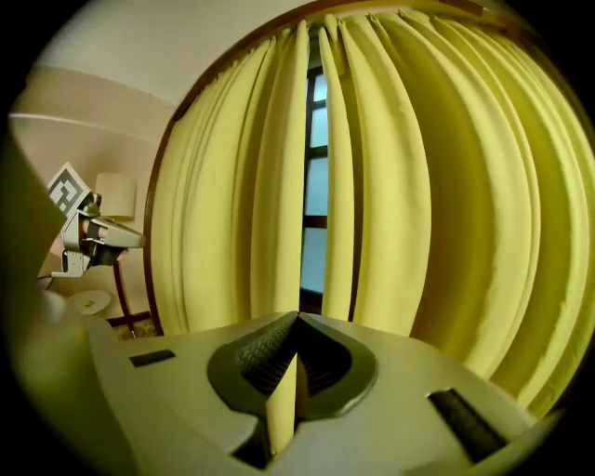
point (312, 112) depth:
17.9 inches
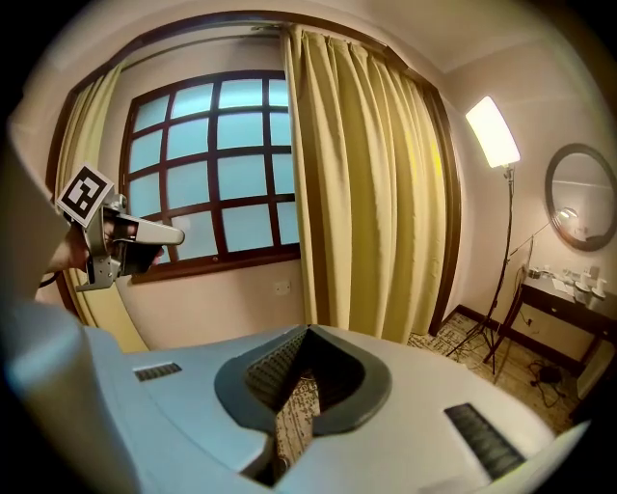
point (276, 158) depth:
25.6 inches
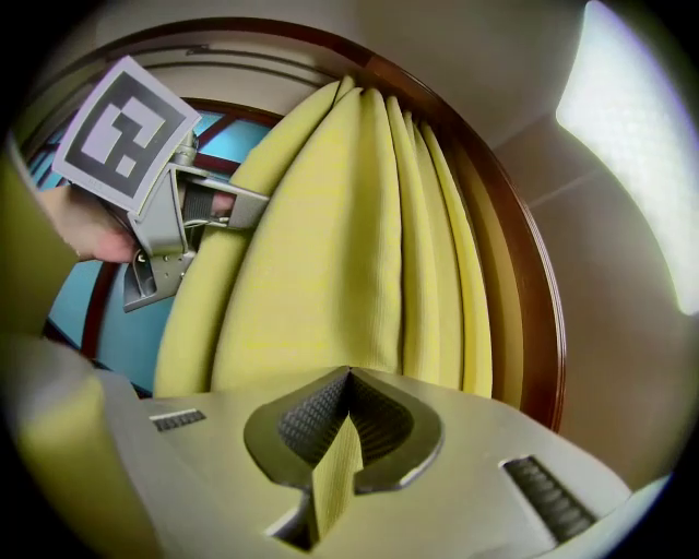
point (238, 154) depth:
12.3 inches
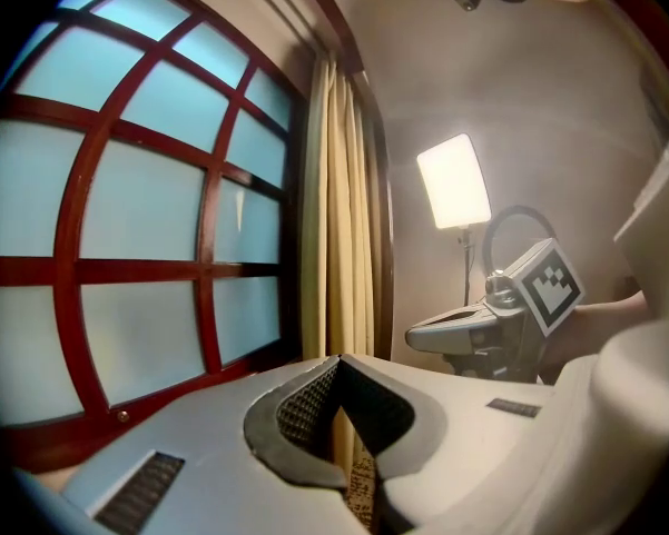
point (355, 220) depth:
24.9 inches
